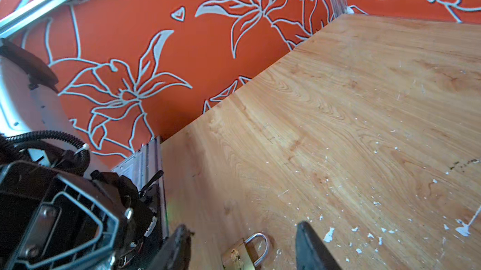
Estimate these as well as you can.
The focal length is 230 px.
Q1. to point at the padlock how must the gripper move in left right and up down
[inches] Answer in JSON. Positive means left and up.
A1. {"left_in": 0.3, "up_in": -9.6}

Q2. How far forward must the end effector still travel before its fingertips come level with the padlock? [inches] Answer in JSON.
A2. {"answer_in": 5.3}

